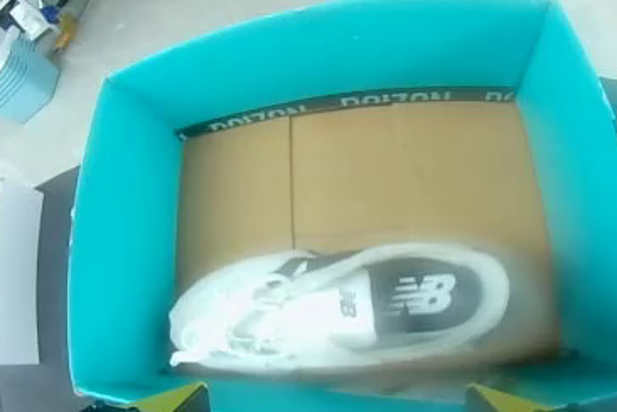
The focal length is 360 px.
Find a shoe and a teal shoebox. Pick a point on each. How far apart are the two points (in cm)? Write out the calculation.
Shoe: at (290, 311), depth ≈ 24.4 cm
Teal shoebox: at (511, 44), depth ≈ 24.7 cm
Offset across the image ≈ 29.2 cm
Depth offset = 24.7 - 24.4 = 0.3 cm
Straight-line distance = √(offset across the image² + depth offset²) = √(29.2² + 0.3²) = 29.2 cm
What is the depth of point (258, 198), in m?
0.36
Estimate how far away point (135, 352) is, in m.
0.28
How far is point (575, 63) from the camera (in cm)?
19.0
